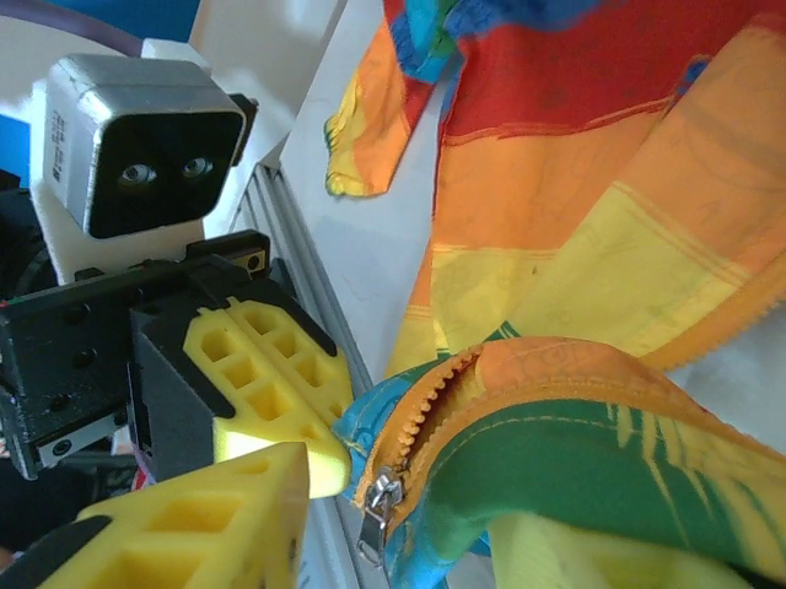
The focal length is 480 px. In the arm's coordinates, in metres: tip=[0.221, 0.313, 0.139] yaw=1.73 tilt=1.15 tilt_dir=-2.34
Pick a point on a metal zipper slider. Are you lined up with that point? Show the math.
Metal zipper slider: pixel (381, 503)
Spot straight below the gripper: (691, 469)
Gap right in the picture ~ -0.025 m
Gap up in the picture ~ -0.009 m
Picture right, in the arm's axes = (cos(yaw), sin(yaw)) = (cos(1.73), sin(1.73)) = (-0.159, 0.987)
Picture up, in the arm's axes = (-sin(yaw), cos(yaw)) = (-0.987, -0.159)
Move = gap right * picture right + gap up * picture up = -0.025 * (-0.159, 0.987) + (-0.009) * (-0.987, -0.159) = (0.013, -0.023) m
Goal = tip + move = (0.221, 0.313) + (0.013, -0.023) = (0.234, 0.290) m
Length of the move = sqrt(0.013**2 + (-0.023)**2) = 0.026 m
Lined up (within 0.02 m)? 0.026 >= 0.02, so no
